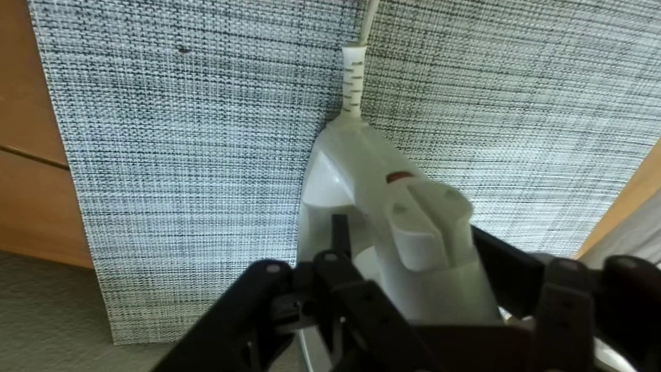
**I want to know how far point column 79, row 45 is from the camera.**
7.6 in.

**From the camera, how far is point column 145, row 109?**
8.6 in.

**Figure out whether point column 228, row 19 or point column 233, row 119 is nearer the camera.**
Point column 228, row 19.

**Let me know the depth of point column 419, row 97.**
9.6 in.

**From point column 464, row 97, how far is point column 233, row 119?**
5.9 in.

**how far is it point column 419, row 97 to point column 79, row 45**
7.5 in.

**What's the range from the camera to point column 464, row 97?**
9.9 in.

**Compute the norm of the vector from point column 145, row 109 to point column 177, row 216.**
3.1 in.

